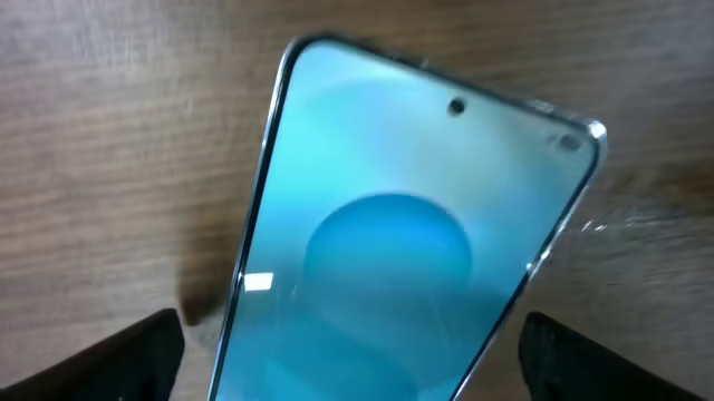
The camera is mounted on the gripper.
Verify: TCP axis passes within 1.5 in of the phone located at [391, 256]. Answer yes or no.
Yes.
